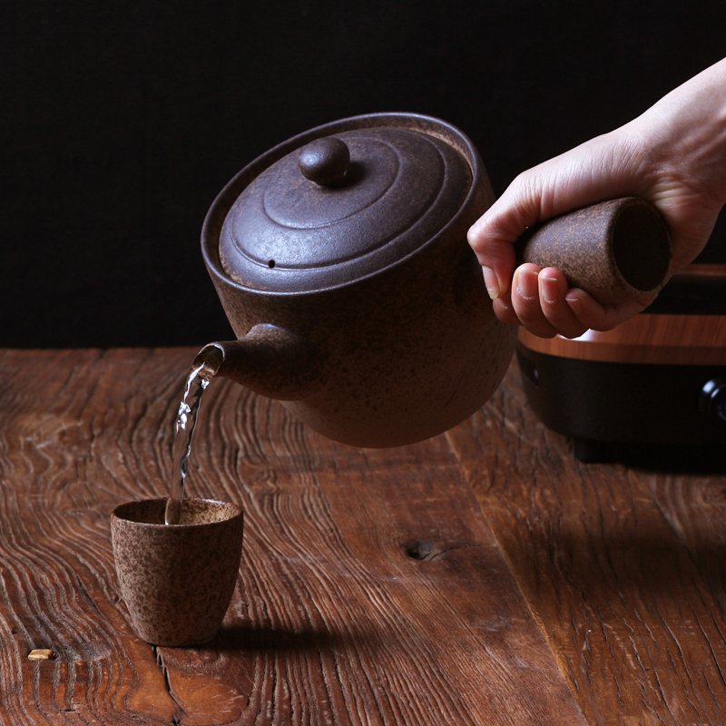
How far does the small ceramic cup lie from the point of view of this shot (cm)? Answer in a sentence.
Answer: It's about 55.5cm away.
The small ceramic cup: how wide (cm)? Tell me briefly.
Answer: About 6.0cm.
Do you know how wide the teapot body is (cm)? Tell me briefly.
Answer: Something like 14.0cm.
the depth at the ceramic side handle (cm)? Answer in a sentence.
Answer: That's 53.6cm.
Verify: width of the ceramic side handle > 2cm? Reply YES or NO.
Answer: YES
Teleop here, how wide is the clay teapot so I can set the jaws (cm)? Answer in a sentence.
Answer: My estimate is 19.7cm.
